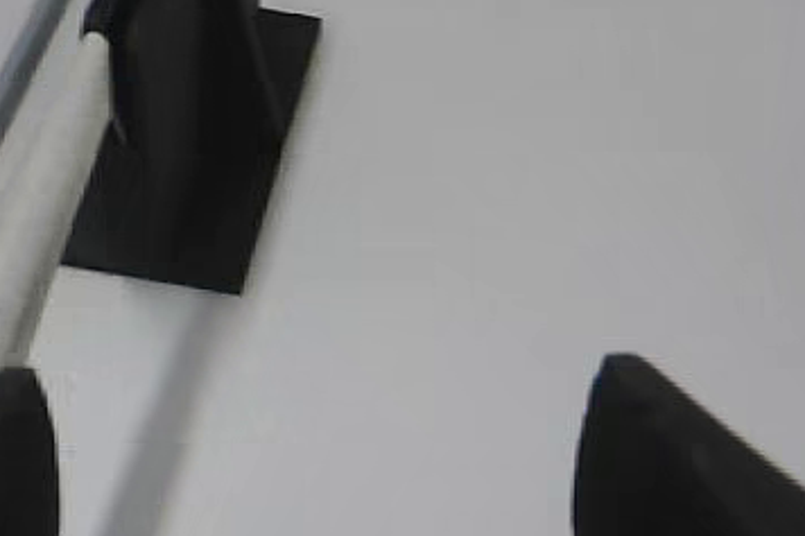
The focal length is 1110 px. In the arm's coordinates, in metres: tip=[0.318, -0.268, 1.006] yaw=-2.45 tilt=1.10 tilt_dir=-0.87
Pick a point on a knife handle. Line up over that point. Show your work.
Knife handle: at (19, 252)
Where the gripper would land: below the image
Offset right in the image ≈ -0.073 m
Offset up in the image ≈ 0.110 m
Image right, in the arm's axes = (cos(yaw), sin(yaw)) = (cos(-2.45), sin(-2.45)) = (-0.770, -0.638)
Image up, in the arm's axes = (-sin(yaw), cos(yaw)) = (0.638, -0.770)
Move = offset right × image right + offset up × image up = -0.073 × (-0.770, -0.638) + 0.110 × (0.638, -0.770) = (0.126, -0.038) m
Goal = tip + move = (0.318, -0.268) + (0.126, -0.038) = (0.444, -0.306) m
Distance to move = √(0.126² + (-0.038)²) = 0.132 m
Lined up already (within 0.02 m)? 0.132 ≥ 0.02, so no
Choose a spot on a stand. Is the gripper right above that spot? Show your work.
Stand: at (184, 59)
Where the gripper would land: below the image
Offset right in the image ≈ -0.045 m
Offset up in the image ≈ 0.227 m
Image right, in the arm's axes = (cos(yaw), sin(yaw)) = (cos(-2.45), sin(-2.45)) = (-0.770, -0.638)
Image up, in the arm's axes = (-sin(yaw), cos(yaw)) = (0.638, -0.770)
Move = offset right × image right + offset up × image up = -0.045 × (-0.770, -0.638) + 0.227 × (0.638, -0.770) = (0.179, -0.146) m
Goal = tip + move = (0.318, -0.268) + (0.179, -0.146) = (0.497, -0.414) m
Distance to move = √(0.179² + (-0.146)²) = 0.231 m
Lined up (within 0.02 m)? 0.231 ≥ 0.02, so no
